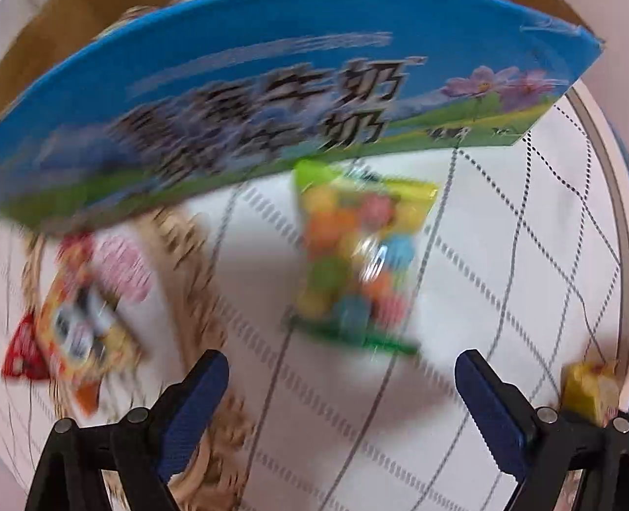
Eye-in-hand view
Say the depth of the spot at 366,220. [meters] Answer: The distance from the camera to the spot at 366,220 is 0.143m.
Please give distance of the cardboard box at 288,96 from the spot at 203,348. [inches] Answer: A string stretched from the cardboard box at 288,96 to the spot at 203,348 would measure 5.0in.
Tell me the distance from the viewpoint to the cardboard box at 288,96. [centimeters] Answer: The cardboard box at 288,96 sits 9.3cm from the camera.
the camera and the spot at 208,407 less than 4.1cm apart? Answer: nope
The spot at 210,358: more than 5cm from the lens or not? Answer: yep
